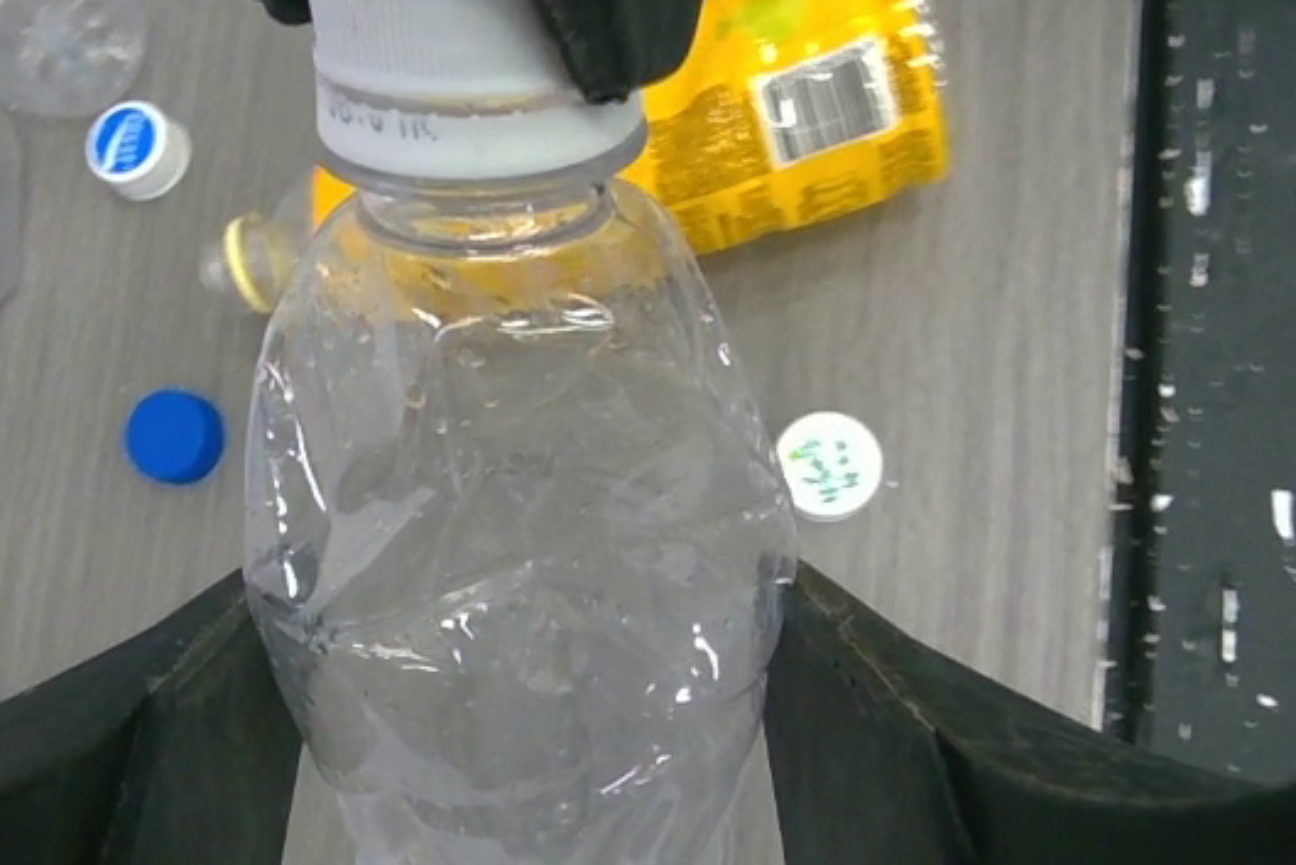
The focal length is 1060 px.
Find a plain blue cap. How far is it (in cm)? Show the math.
Position in the image: (177, 425)
Edge pixels: (128, 421), (221, 452)
Apparent size = √((221 - 128)² + (452 - 421)²) = 98 px
Real size ≈ 3.2 cm
Depth = focal length × real size / apparent size = 1060 × 3.2 / 98 = 34.6 cm
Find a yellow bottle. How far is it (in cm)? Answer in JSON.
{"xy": [797, 113], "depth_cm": 26.2}
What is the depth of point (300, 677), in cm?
11.3
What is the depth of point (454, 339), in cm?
9.9
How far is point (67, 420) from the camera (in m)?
0.360
